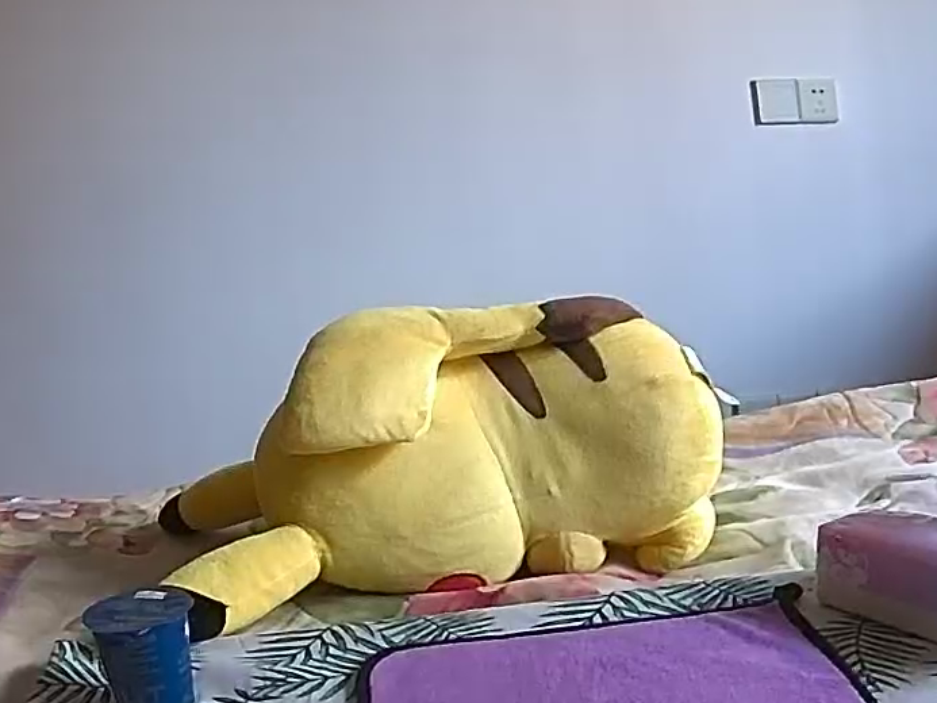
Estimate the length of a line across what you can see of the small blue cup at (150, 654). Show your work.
True size ≈ 5.4 cm
Endpoints: (99, 656), (189, 653)
Apparent size = √((189 - 99)² + (656 - 653)²) = 90 px
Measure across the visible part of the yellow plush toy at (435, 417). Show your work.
True size ≈ 21.1 cm
Endpoints: (420, 309), (457, 574)
Apparent size = √((457 - 420)² + (574 - 309)²) = 268 px
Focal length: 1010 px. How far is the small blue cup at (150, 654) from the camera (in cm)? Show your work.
Distance from the camera = focal length · true size / apparent size = 1010 · 5.4 / 90 = 60.6 cm
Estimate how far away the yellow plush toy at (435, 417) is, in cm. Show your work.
Distance from the camera = focal length · true size / apparent size = 1010 · 21.1 / 268 = 79.5 cm
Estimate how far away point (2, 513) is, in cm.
102.4
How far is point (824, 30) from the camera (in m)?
1.589
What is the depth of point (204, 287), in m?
1.771
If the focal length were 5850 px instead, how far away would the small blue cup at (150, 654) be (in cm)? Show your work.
Distance from the camera = focal length · true size / apparent size = 5850 · 5.4 / 90 = 351.0 cm
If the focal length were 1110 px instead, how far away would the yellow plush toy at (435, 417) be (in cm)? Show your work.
Distance from the camera = focal length · true size / apparent size = 1110 · 21.1 / 268 = 87.4 cm
